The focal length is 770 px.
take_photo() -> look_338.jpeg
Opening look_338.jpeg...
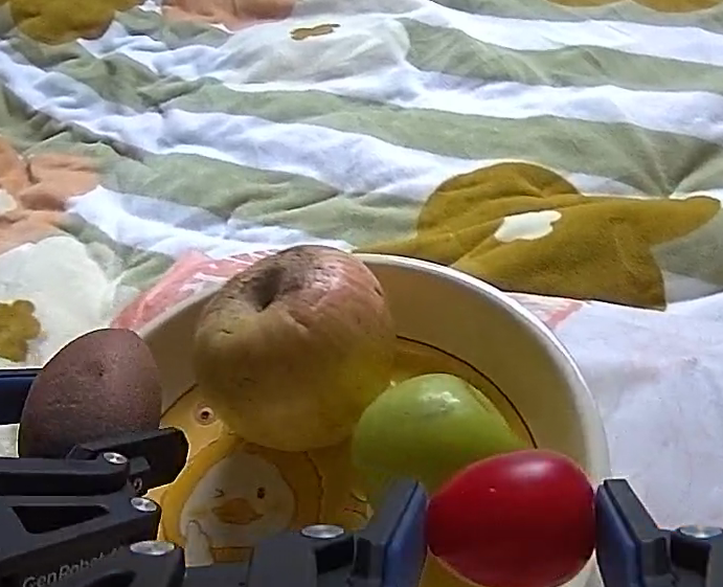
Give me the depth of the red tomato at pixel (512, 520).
Close to 12.9 cm.
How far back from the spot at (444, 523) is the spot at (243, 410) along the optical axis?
12.1 cm.
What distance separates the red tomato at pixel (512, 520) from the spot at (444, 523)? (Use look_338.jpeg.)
Just about 1.3 cm.
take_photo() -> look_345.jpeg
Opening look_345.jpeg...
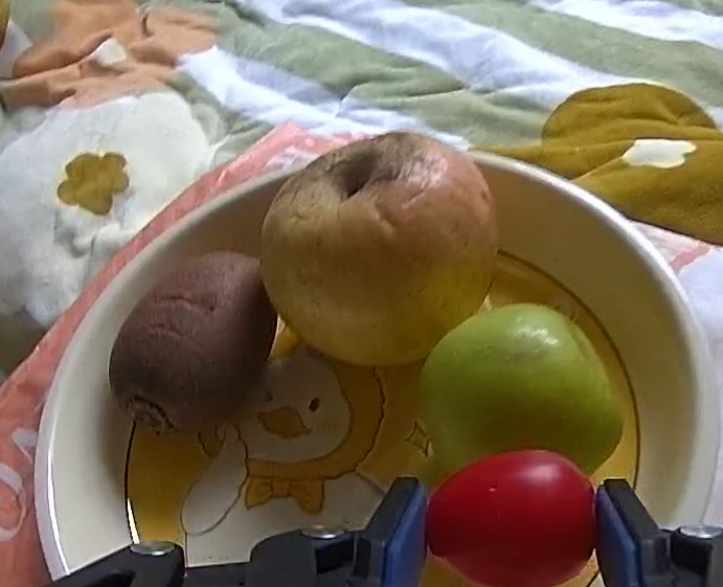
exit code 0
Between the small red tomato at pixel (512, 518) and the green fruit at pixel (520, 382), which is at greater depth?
The green fruit is farther.
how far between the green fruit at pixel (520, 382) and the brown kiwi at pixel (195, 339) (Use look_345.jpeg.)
~10.1 cm
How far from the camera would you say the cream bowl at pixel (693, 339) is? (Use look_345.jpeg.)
The depth is 19.9 cm.
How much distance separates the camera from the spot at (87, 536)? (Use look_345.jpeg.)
21.2 cm, roughly.
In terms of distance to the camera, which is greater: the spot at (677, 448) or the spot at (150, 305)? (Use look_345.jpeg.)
The spot at (150, 305) is deeper.
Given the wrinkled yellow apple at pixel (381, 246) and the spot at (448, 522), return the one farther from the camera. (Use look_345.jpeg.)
the wrinkled yellow apple at pixel (381, 246)
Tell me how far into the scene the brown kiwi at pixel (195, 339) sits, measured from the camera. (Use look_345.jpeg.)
Maybe 23.2 cm.
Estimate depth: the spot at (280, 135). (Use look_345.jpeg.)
Close to 35.0 cm.
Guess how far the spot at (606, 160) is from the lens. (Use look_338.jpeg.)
I'd say 67.7 cm.
